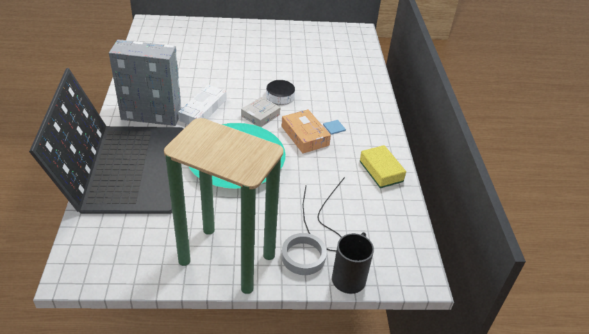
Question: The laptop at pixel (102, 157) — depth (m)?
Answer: Approx. 1.4 metres.

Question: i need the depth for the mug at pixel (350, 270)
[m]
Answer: Approx. 1.1 metres.

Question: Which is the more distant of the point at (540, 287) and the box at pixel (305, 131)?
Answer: The point at (540, 287).

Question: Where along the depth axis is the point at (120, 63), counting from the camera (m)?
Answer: Approx. 1.4 metres.

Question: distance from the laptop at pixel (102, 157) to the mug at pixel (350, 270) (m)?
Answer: Approx. 0.7 metres.

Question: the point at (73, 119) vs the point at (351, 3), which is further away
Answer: The point at (351, 3).

